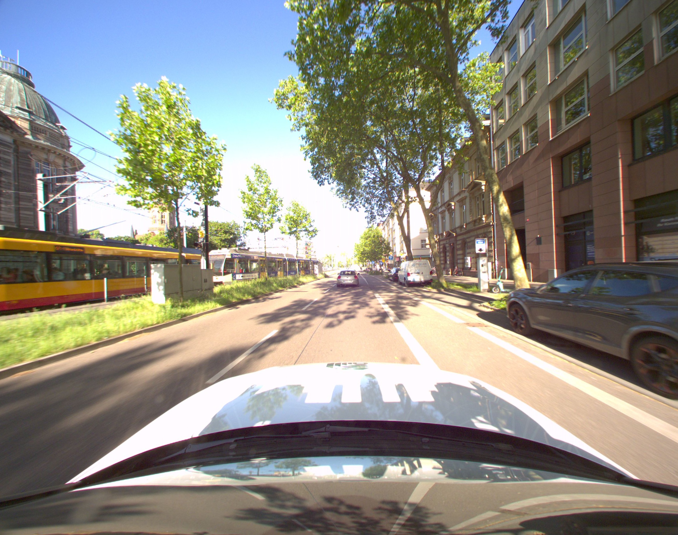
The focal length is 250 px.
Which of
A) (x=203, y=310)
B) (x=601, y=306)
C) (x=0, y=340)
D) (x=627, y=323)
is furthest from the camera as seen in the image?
(x=203, y=310)

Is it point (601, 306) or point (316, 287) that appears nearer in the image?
point (601, 306)

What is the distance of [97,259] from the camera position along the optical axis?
13224mm

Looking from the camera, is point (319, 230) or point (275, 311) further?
point (319, 230)

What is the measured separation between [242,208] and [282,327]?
551 inches

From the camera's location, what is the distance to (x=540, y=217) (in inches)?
632

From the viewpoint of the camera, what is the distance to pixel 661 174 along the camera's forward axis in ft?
32.5

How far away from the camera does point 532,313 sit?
201 inches

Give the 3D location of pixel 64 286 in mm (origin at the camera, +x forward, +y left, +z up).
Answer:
(11554, 12737, -918)

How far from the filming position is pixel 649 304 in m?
3.01

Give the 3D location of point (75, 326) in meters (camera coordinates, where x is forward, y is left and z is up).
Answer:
(5.62, 5.94, -1.33)

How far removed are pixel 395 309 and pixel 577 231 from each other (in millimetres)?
12885

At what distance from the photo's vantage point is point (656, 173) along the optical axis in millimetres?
10112

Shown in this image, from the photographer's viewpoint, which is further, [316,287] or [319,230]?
[319,230]

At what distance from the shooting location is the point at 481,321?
6.93 metres

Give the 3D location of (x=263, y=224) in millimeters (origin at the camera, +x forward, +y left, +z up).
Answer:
(18762, 5946, 3048)

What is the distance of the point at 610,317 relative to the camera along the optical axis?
11.4 ft

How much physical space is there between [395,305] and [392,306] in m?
0.22

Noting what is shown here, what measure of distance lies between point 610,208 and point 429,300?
927cm

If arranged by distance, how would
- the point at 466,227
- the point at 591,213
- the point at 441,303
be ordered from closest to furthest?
1. the point at 441,303
2. the point at 591,213
3. the point at 466,227

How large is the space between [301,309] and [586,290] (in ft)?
25.2

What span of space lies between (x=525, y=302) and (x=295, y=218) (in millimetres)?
23712

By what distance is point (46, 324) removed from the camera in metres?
5.96
